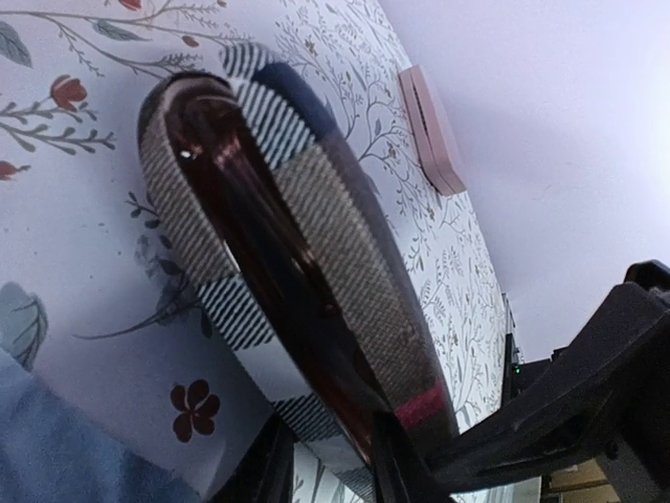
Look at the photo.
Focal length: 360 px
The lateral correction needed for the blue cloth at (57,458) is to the left.
